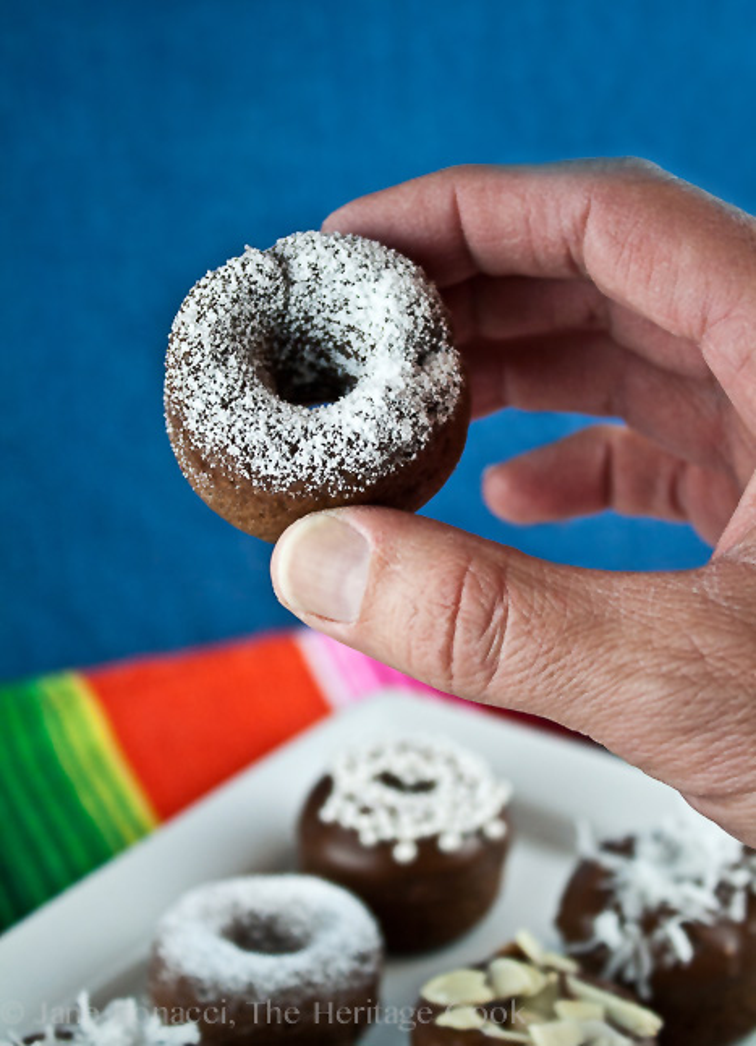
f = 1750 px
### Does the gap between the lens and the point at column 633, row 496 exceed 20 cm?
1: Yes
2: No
1

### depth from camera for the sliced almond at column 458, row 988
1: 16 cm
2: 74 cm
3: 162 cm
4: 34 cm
4

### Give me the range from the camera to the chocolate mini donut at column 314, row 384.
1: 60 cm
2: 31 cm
2

